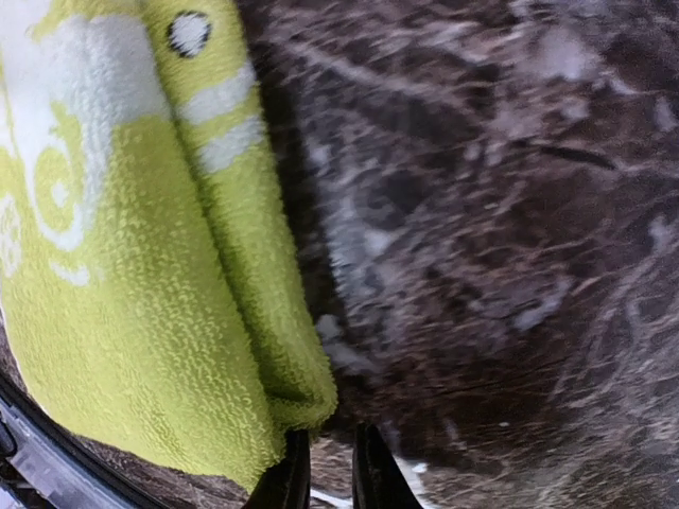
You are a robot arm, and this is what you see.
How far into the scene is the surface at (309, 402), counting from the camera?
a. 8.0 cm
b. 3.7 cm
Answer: a. 8.0 cm
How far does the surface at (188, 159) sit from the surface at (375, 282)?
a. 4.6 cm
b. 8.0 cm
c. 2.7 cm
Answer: a. 4.6 cm
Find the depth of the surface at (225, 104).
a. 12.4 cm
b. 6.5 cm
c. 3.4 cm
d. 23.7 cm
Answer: b. 6.5 cm
